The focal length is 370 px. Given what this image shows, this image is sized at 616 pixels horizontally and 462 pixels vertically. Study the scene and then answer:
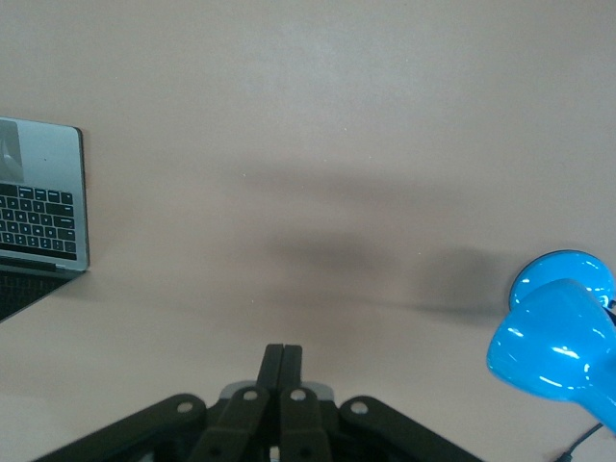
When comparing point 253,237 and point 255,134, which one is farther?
point 253,237

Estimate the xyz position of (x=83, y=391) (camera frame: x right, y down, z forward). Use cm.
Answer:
(-39.3, 27.5, 63.9)

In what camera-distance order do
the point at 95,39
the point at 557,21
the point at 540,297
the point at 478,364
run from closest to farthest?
the point at 540,297 → the point at 557,21 → the point at 95,39 → the point at 478,364

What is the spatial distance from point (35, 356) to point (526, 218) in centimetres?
80.2

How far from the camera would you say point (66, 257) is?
1.817ft

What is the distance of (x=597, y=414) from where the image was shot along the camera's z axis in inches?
11.24

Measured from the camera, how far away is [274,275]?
551mm

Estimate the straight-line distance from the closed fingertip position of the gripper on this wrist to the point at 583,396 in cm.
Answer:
26.7

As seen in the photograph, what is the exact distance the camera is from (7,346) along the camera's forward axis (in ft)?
2.030

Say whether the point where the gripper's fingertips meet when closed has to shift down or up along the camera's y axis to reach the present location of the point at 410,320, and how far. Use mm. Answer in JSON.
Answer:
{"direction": "down", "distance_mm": 74}

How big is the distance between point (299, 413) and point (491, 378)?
1.929 ft

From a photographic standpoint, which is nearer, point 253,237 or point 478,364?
point 253,237

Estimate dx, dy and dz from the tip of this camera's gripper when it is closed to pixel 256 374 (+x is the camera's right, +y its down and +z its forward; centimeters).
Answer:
(-7.8, 17.3, 44.4)

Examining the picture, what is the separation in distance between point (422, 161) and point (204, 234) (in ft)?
1.045

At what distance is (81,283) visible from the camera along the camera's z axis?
57.3 cm

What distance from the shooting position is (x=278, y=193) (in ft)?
1.685

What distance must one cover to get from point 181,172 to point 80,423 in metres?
0.510

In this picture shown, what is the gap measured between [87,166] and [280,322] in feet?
1.174

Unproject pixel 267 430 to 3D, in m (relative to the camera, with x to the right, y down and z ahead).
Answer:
(-0.014, 0.064, 0.119)

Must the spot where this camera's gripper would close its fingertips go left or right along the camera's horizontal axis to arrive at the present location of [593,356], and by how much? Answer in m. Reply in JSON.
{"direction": "right", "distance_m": 0.234}

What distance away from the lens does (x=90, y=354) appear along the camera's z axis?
614 mm

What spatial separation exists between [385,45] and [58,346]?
67.8cm

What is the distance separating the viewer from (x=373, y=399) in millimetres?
113

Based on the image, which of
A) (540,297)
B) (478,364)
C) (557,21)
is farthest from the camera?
(478,364)

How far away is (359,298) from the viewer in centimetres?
55.6

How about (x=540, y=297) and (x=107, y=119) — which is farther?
(x=107, y=119)

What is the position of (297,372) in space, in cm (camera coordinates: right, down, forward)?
(-0.5, 5.2, 13.9)
